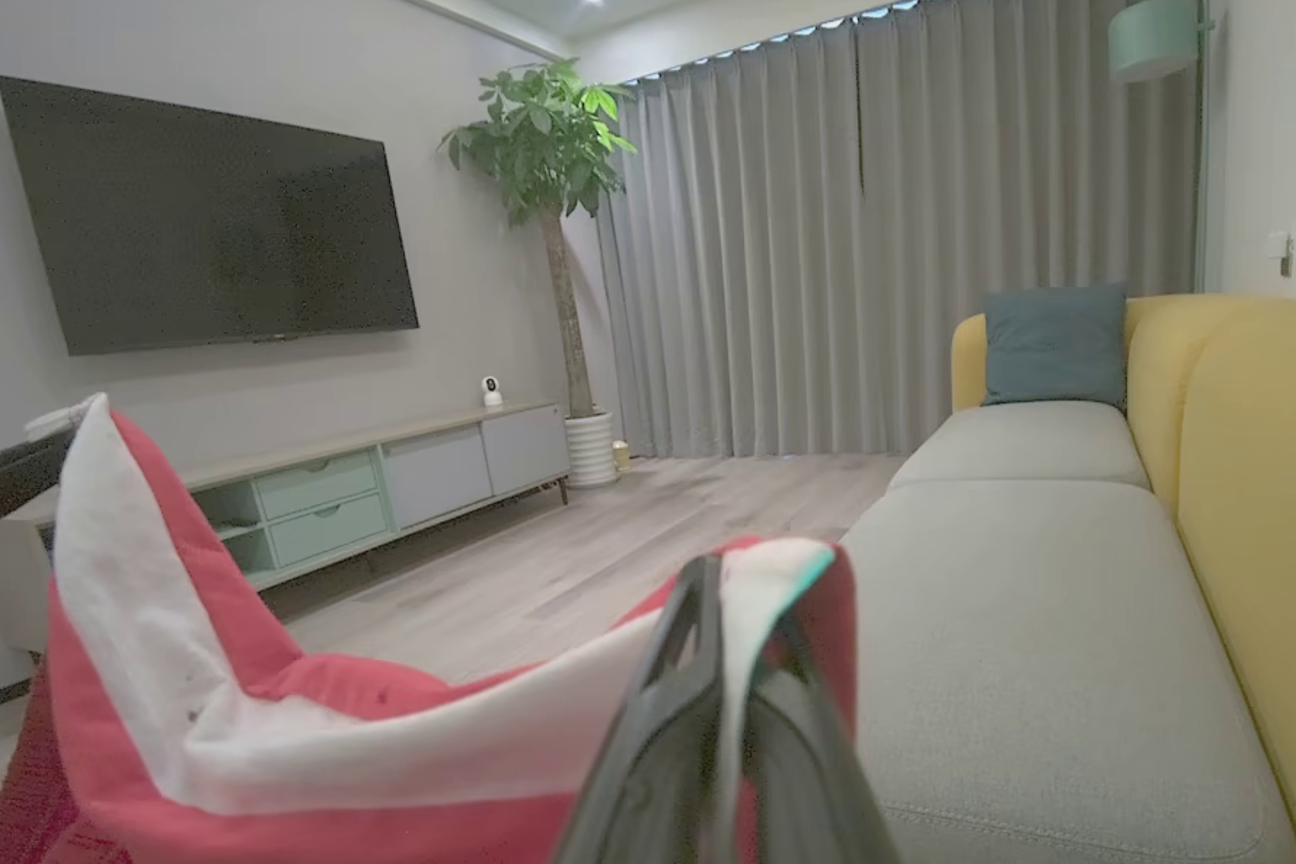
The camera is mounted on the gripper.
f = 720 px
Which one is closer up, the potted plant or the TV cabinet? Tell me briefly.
The TV cabinet, by the look of it.

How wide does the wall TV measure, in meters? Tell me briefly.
Probably around 0.73 metres.

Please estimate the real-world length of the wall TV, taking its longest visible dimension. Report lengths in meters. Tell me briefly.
Maybe 1.19 metres.

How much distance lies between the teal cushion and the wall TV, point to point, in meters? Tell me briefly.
About 2.80 metres apart.

